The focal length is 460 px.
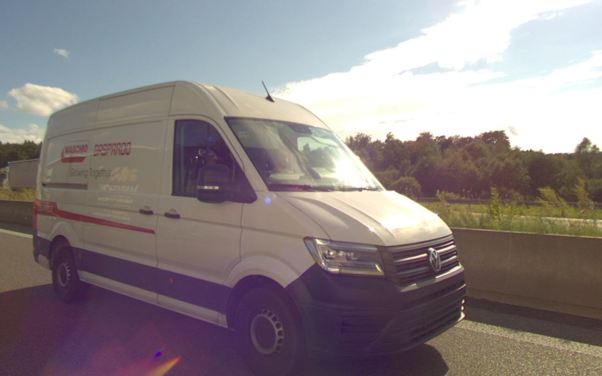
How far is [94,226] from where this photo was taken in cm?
521

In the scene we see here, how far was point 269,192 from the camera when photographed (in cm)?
465

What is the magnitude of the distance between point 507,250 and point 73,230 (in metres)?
5.40

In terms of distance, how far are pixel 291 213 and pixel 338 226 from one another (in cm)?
56

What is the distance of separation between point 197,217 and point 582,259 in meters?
4.42

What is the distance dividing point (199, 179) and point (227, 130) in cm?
136

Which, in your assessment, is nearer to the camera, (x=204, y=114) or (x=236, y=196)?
(x=236, y=196)

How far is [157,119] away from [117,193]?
0.94 meters

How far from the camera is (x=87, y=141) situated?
5548 mm

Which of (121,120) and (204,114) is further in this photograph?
(204,114)

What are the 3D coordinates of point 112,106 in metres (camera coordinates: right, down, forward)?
(-2.15, -0.90, 5.21)

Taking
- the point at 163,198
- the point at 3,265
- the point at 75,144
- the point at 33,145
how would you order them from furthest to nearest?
1. the point at 3,265
2. the point at 33,145
3. the point at 75,144
4. the point at 163,198

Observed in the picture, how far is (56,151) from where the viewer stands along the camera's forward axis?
608 centimetres

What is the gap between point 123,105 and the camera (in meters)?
5.09

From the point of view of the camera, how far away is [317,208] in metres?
4.65

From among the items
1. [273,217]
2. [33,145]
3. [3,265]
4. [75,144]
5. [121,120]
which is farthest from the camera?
[3,265]

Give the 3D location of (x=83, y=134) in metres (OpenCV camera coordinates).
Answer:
(-2.67, -0.64, 5.63)

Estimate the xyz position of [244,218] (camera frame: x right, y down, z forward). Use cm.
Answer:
(-49, 26, 399)

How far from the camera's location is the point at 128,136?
16.7 ft

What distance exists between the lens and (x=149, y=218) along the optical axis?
453cm

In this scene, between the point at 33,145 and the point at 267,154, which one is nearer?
the point at 267,154

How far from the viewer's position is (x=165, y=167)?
4460 millimetres

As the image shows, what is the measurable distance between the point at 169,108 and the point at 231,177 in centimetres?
136
